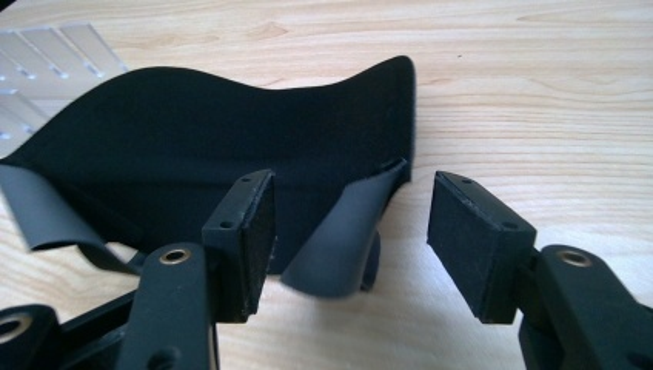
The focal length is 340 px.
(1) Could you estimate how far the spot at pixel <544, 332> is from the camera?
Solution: approximately 64 mm
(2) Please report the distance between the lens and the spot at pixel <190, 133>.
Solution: approximately 214 mm
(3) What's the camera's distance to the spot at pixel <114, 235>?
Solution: approximately 172 mm
